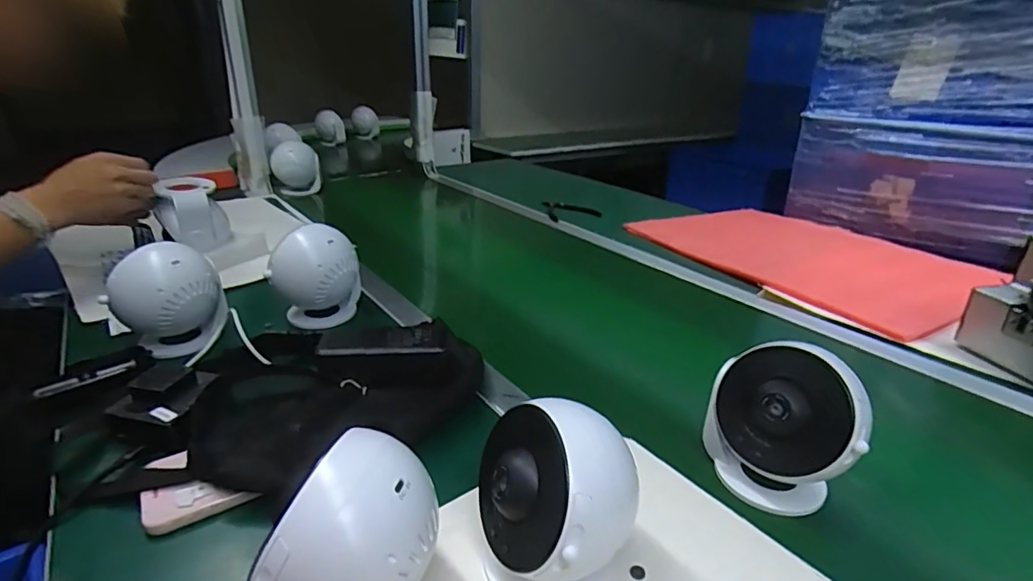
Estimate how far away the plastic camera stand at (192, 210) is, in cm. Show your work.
Edges: (154, 214), (226, 214)
Physical span ≈ 11.3 cm
Span in pixels = 226 − 154 = 72 px
Focal length ≈ 530 px
Depth = focal length × physical span ÷ span in pixels = 530 × 11.3 ÷ 72 = 83.2 cm
